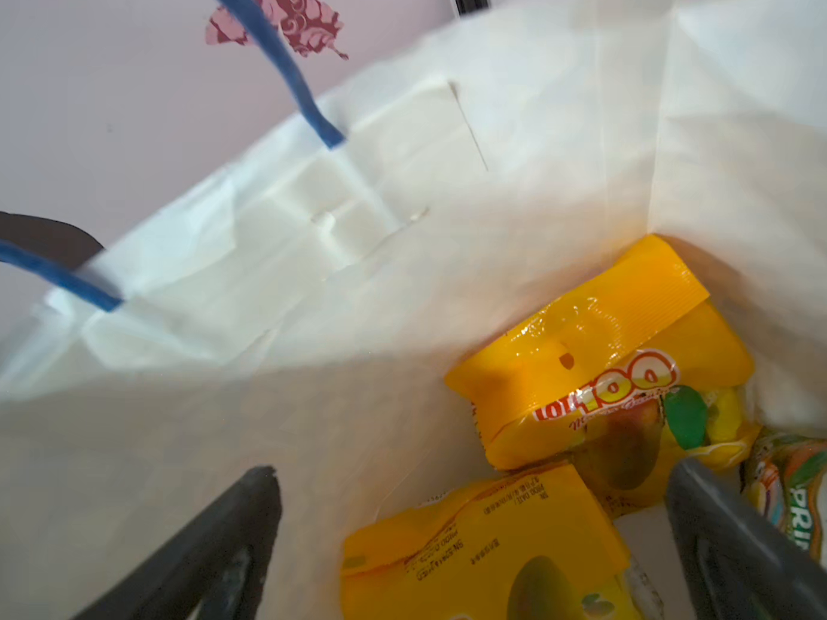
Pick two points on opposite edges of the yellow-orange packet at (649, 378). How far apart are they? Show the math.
True size ≈ 12.0 cm
Endpoints: (520, 467), (727, 325)
Apparent size = √((727 − 520)² + (467 − 325)²) = 251 px
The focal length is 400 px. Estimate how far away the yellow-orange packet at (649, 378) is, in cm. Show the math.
Distance = focal length × true size / apparent size = 400 × 12.0 / 251 = 19.1 cm
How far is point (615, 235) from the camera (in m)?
0.192
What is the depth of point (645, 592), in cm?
18.9
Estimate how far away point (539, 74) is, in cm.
12.2
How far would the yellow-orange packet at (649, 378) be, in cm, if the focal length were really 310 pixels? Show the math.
Distance = focal length × true size / apparent size = 310 × 12.0 / 251 = 14.8 cm
